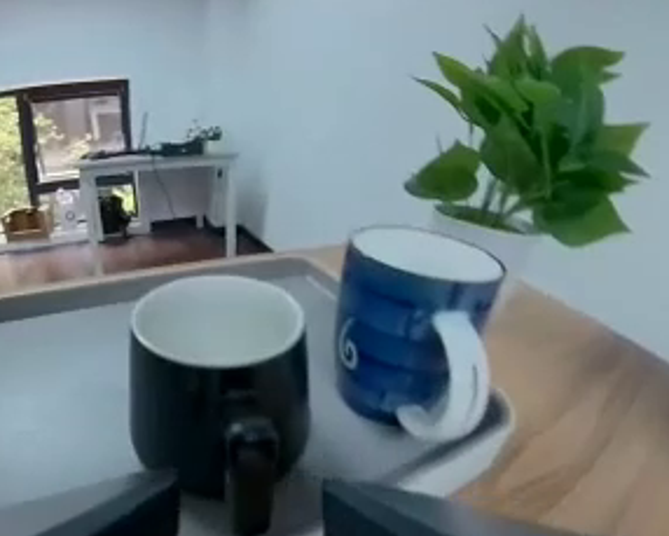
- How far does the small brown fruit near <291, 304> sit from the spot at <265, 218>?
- small brown fruit not found
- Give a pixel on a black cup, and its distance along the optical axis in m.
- <218, 378>, 0.119 m
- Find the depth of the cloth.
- not in frame
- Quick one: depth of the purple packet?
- can't see any purple packet
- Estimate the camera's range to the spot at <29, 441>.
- 0.125 m
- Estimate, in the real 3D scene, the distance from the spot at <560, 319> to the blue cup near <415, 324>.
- 0.326 m
